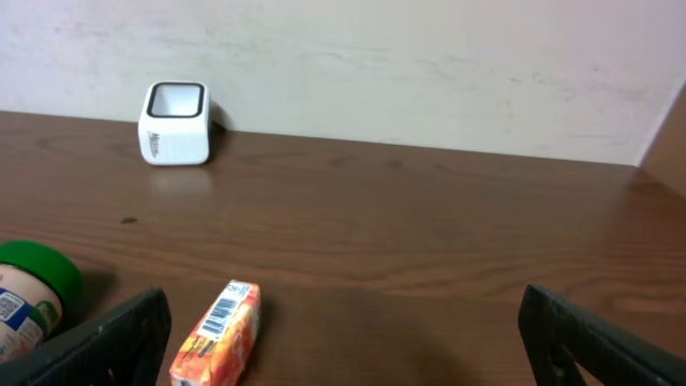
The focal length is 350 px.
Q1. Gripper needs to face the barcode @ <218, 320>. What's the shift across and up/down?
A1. Left by 75 millimetres / down by 89 millimetres.

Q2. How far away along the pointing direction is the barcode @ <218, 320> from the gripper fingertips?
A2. About 89 millimetres.

